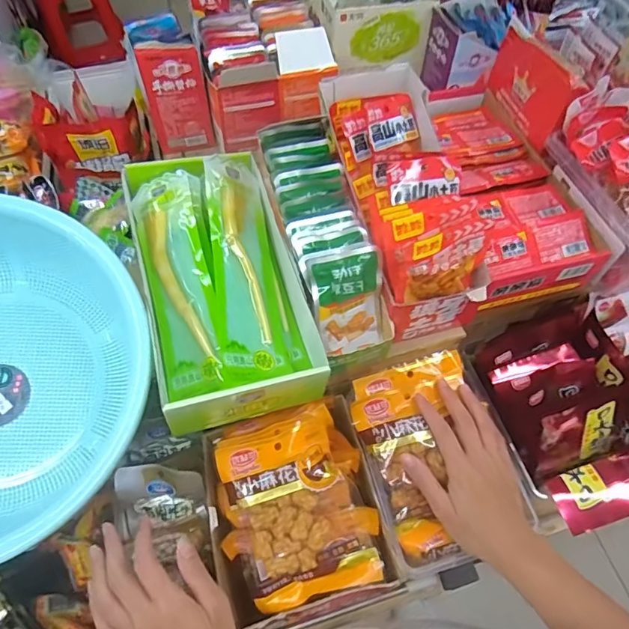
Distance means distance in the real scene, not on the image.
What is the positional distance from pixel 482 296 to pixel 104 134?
53.8 cm

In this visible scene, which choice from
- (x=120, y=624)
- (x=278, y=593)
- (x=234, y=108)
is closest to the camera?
(x=120, y=624)

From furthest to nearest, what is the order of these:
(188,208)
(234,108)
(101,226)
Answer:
(101,226) → (234,108) → (188,208)

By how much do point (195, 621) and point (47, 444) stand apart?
0.762 ft

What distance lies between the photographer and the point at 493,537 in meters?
0.442

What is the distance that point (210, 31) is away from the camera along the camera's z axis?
0.596m

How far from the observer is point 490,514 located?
44.9 centimetres

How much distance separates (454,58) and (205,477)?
57.5 cm

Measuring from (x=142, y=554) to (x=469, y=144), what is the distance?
1.895 feet

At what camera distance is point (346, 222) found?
479mm

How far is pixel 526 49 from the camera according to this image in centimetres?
55.5

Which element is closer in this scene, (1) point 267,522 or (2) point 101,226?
(1) point 267,522

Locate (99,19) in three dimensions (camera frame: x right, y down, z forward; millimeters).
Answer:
(-1059, -1454, 2396)

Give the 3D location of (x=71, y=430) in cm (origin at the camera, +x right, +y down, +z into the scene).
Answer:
(-25.2, 12.0, 50.4)

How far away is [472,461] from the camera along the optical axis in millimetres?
476

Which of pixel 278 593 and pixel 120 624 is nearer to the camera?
pixel 120 624

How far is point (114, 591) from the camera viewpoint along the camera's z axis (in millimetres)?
409

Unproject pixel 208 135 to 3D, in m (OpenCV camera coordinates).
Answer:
(-0.143, -0.242, 0.655)

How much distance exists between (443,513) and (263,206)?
37.2cm

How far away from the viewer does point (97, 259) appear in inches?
17.78

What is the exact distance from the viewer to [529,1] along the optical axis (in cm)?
65.5

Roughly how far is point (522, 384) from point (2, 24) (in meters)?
2.218
